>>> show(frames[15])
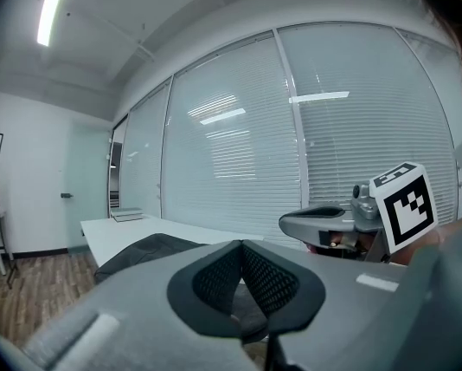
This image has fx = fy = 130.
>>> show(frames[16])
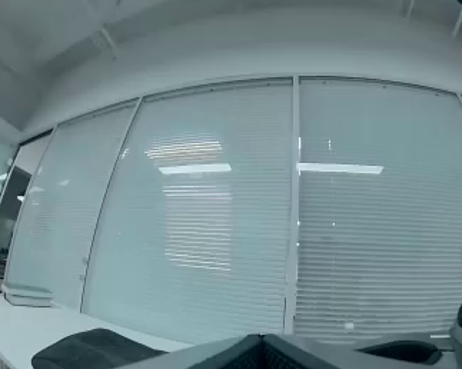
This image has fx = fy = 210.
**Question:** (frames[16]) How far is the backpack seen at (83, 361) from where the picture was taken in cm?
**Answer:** Estimated at 30.9cm.

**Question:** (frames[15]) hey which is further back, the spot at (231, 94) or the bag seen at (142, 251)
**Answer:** It's the spot at (231, 94).

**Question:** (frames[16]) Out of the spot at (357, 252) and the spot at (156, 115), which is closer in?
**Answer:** The spot at (357, 252), by the look of it.

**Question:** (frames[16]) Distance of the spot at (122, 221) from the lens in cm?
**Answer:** The depth is 115.3cm.

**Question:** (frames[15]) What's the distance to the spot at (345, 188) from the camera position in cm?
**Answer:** Close to 48.9cm.

